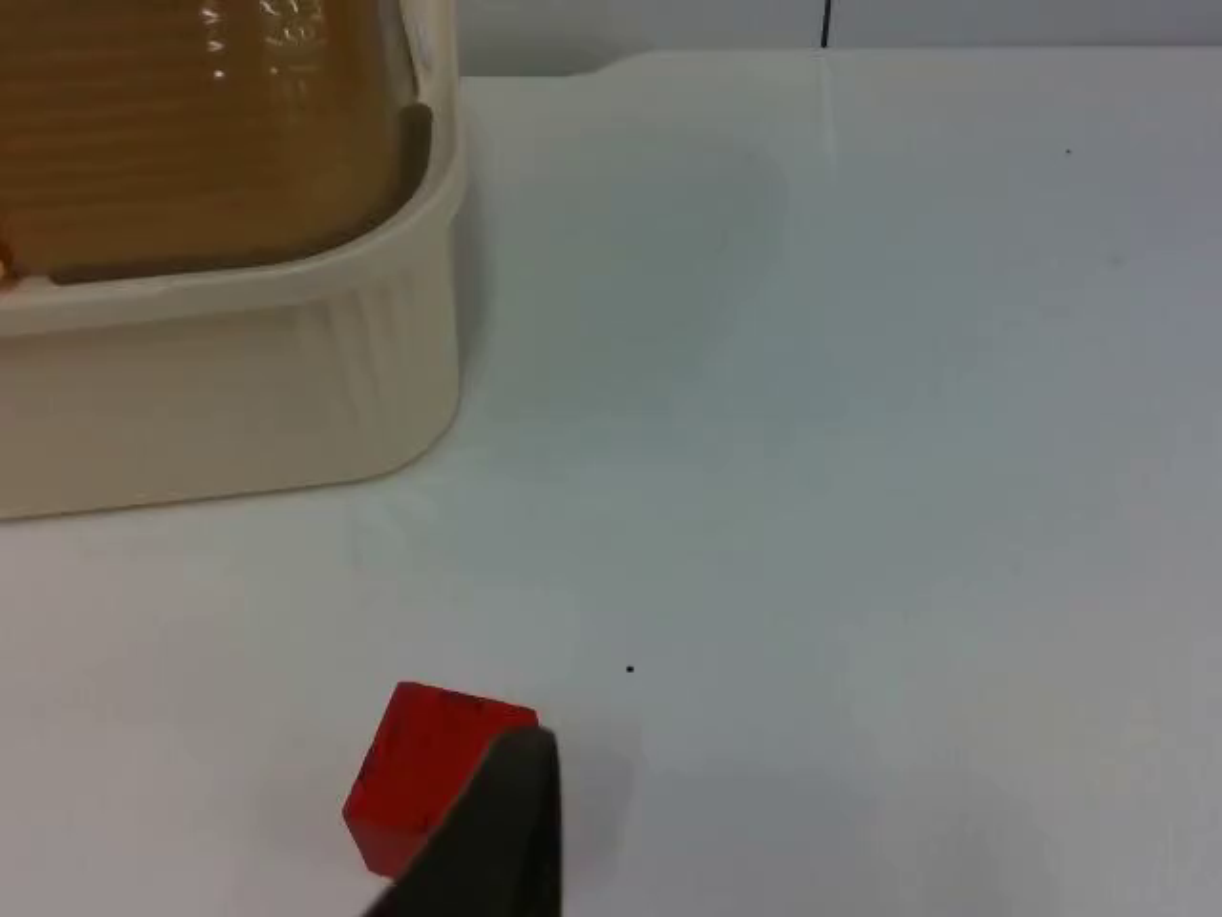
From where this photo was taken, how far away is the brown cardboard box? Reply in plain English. Seen from the camera, the brown cardboard box lies at a depth of 387 mm.
